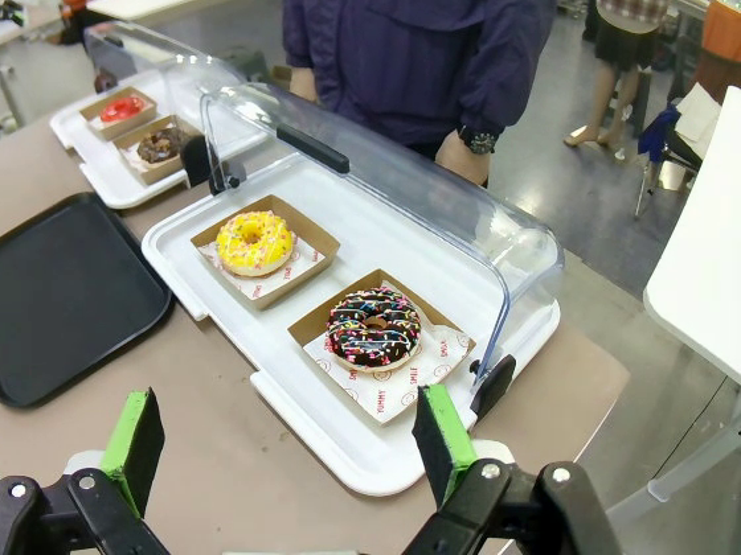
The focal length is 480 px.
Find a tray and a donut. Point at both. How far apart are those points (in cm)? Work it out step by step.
Tray: pixel (62, 291), depth ≈ 57.6 cm
Donut: pixel (375, 324), depth ≈ 45.9 cm
Gap in the image plane ≈ 39.7 cm
Depth gap = 57.6 - 45.9 = 11.7 cm
Distance = √(gap in the image plane² + depth gap²) = √(39.7² + 11.7²) = 41.4 cm
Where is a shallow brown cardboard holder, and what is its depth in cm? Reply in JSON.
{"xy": [307, 230], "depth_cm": 59.5}
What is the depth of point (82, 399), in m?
0.458
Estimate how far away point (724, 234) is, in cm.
56.2
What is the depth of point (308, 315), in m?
0.484
